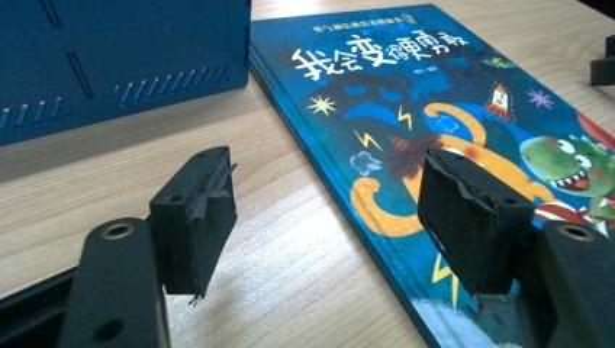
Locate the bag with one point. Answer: This photo doesn't show any bag.
